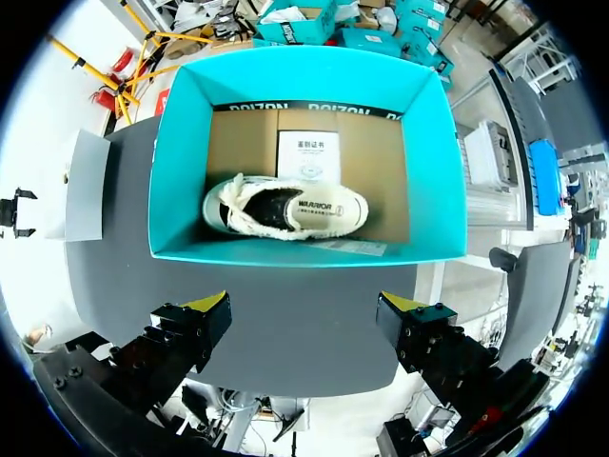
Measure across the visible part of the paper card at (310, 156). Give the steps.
True size ≈ 11.1 cm
Opposite edges: (277, 154), (339, 158)
Size in the image = √((339 − 277)² + (158 − 154)²) = 62 px
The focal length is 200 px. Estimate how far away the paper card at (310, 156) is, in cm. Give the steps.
Distance = focal length × true size / size in the image = 200 × 11.1 / 62 = 35.8 cm
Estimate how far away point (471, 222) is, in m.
1.043
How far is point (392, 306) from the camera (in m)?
0.095
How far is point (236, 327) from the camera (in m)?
0.349
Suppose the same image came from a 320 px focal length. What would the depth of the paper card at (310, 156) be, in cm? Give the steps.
Distance = focal length × true size / size in the image = 320 × 11.1 / 62 = 57.3 cm
